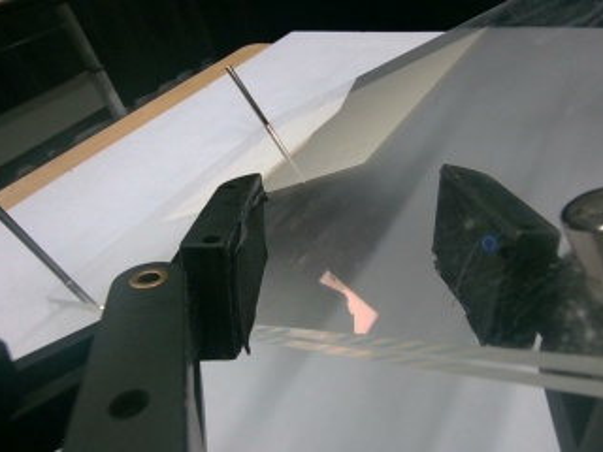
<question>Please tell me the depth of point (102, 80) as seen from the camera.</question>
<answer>Somewhere near 177.3 cm.</answer>
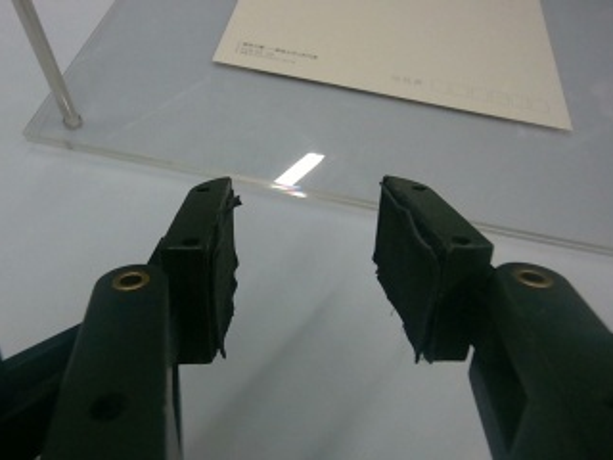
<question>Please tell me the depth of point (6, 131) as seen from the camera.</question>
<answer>Somewhere near 17.2 cm.</answer>
